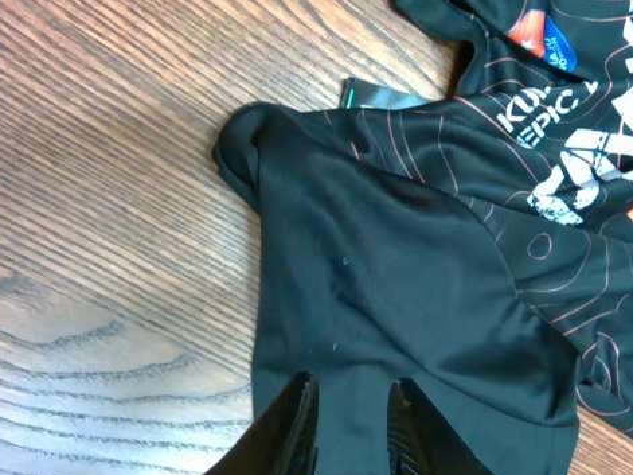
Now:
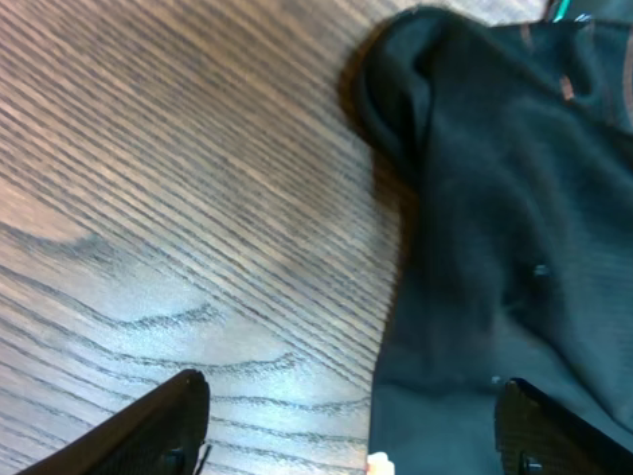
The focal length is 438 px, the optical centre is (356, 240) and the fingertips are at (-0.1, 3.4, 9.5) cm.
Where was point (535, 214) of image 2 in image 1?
[333, 225]
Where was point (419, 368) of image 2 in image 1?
[281, 348]
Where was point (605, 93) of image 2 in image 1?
[378, 151]
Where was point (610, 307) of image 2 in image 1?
[402, 286]
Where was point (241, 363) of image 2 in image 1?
[143, 368]
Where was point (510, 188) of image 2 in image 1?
[313, 209]
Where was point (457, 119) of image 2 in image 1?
[275, 169]
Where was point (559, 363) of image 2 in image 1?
[379, 333]
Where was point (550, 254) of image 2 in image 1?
[347, 251]
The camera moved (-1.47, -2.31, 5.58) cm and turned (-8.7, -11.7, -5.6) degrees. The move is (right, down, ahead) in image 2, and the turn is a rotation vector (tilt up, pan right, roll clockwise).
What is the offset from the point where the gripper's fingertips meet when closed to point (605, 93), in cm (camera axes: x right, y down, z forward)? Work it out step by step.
Same point in image 1: (378, 151)
Lens distortion: small
Without the rotation = (378, 151) rotated by (8.7, 11.7, 5.6) degrees = (486, 82)
Parallax in x = 486 - 605 = -119 px
Pixels from centre = 486 - 356 = 130 px
Depth = (focal length × move right - pixels from centre × move ahead) / parallax = (438 × (-1.47) - 130 × 5.58) / (-119) = (-643.86 - 725.4) / (-119) = -1369.26 / (-119) = 11.5 cm
Right of the camera = (x - centre x) × depth / focal length = (605 - 356) × 11.5 / 438 = 6.5 cm
Down from the camera = (y - centre y) × depth / focal length = (93 - 240) × 11.5 / 438 = -3.9 cm
From the fingertips = (right, down, depth) - fingertips = (6.5, -3.9, 11.5) - (-0.1, 3.4, 9.5) = (6.6, -7.3, 2.0) cm
If I closed now, would that point be between the fingertips? no
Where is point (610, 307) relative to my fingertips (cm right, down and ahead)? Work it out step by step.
Same point in image 1: (402, 286)
Lens distortion: small
Without the rotation = (402, 286) rotated by (8.7, 11.7, 5.6) degrees = (494, 229)
Parallax in x = 494 - 610 = -116 px
Pixels from centre = 494 - 356 = 138 px
Depth = (focal length × move right - pixels from centre × move ahead) / parallax = (438 × (-1.47) - 138 × 5.58) / (-116) = (-643.86 - 770.04) / (-116) = -1413.9 / (-116) = 12.2 cm
Right of the camera = (x - centre x) × depth / focal length = (610 - 356) × 12.2 / 438 = 7.1 cm
Down from the camera = (y - centre y) × depth / focal length = (307 - 240) × 12.2 / 438 = 1.9 cm
From the fingertips = (right, down, depth) - fingertips = (7.1, 1.9, 12.2) - (-0.1, 3.4, 9.5) = (7.2, -1.5, 2.7) cm
If I closed now, would that point be between the fingertips? no
